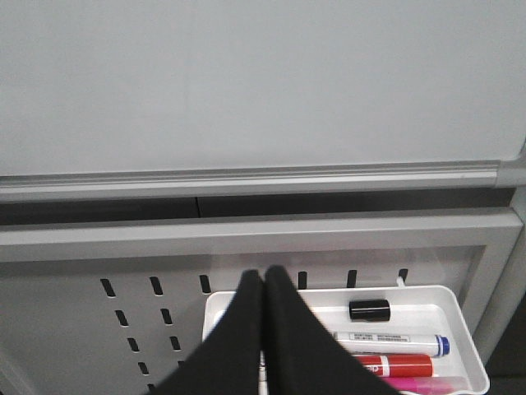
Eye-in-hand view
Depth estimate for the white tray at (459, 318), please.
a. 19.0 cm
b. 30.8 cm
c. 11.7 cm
b.
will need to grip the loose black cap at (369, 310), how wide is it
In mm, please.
19 mm
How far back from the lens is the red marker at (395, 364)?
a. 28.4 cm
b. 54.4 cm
a.
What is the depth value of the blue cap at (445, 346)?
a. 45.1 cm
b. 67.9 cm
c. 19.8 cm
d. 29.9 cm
d.
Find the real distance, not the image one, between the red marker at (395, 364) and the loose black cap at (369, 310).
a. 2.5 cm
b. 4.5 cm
b.
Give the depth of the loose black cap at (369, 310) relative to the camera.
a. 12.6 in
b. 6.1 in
a.
